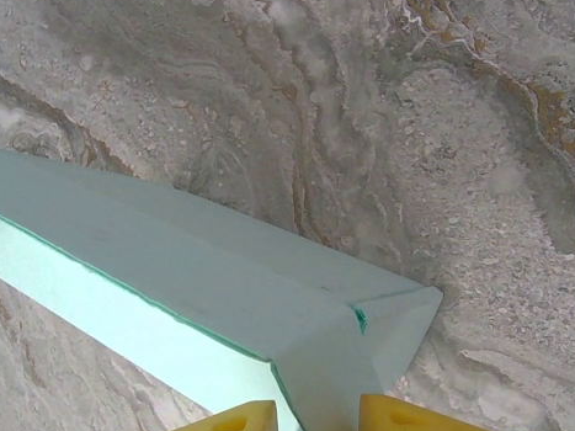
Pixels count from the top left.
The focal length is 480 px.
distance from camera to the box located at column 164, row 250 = 12.0 centimeters
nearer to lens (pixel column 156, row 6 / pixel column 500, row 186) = Pixel column 500, row 186
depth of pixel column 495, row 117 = 20.1 centimeters
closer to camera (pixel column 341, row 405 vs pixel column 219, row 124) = Pixel column 341, row 405
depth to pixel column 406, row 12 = 22.5 centimeters
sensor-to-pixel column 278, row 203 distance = 24.2 centimeters
